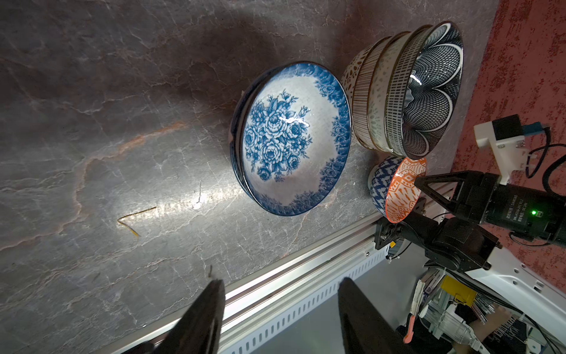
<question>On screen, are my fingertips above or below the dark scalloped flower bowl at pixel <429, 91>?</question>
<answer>below</answer>
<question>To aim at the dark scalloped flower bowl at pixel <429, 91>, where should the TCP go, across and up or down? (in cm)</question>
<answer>right by 17.2 / up by 6.5</answer>
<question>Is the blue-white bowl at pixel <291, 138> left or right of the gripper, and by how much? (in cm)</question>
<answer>right by 1.1</answer>
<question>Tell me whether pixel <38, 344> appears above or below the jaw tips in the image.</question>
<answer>below</answer>
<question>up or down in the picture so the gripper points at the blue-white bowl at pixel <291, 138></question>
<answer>up</answer>
